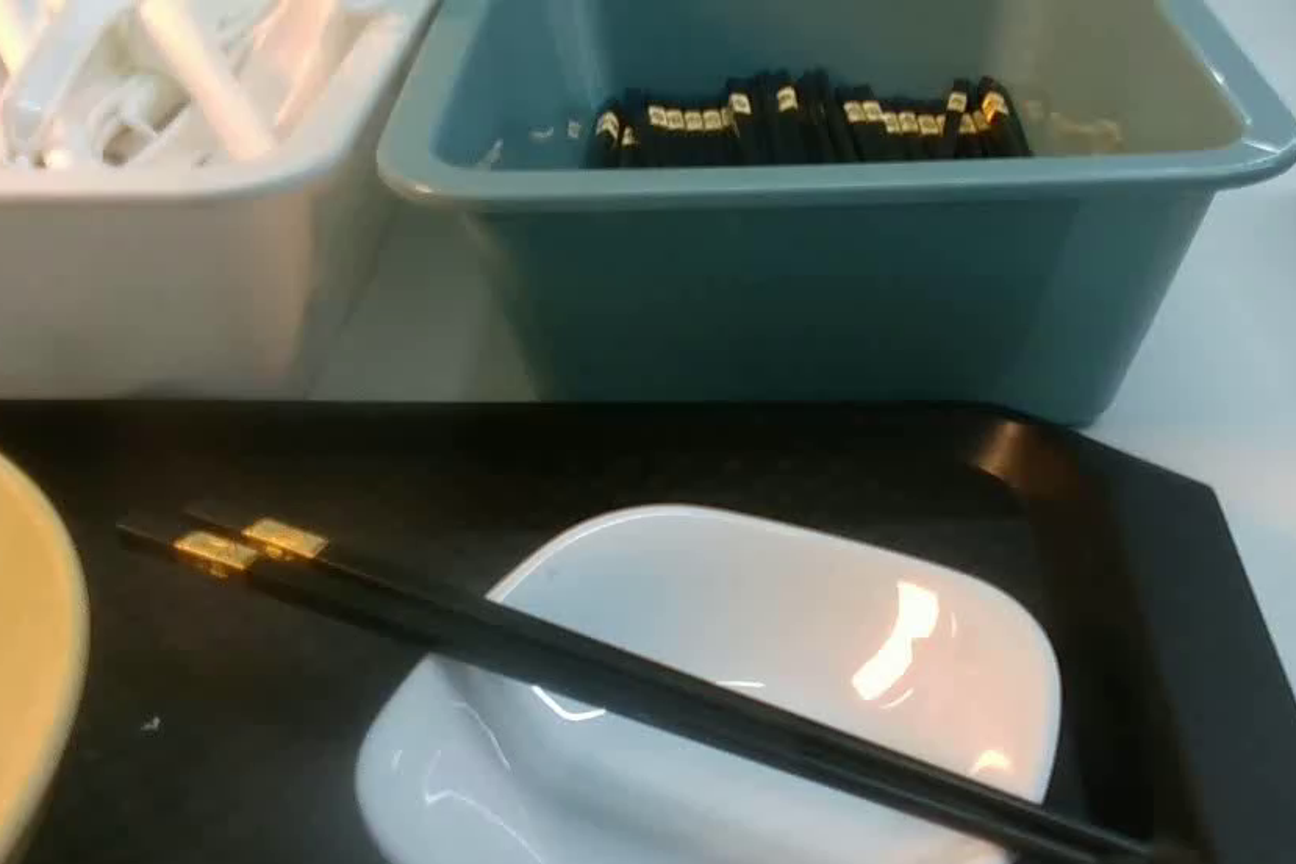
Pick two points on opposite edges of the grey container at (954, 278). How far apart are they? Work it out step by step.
Actual span ≈ 18.8 cm
Edges: (458, 211), (1206, 211)
Span in pixels = 1206 - 458 = 748 px
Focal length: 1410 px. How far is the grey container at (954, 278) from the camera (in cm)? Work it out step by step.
Distance from the camera = focal length · actual span / span in pixels = 1410 · 18.8 / 748 = 35.4 cm
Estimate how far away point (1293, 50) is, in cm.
67.3
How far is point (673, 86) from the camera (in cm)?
59.9
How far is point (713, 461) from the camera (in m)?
0.397
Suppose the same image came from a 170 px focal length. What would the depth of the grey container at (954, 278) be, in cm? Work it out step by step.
Distance from the camera = focal length · actual span / span in pixels = 170 · 18.8 / 748 = 4.3 cm
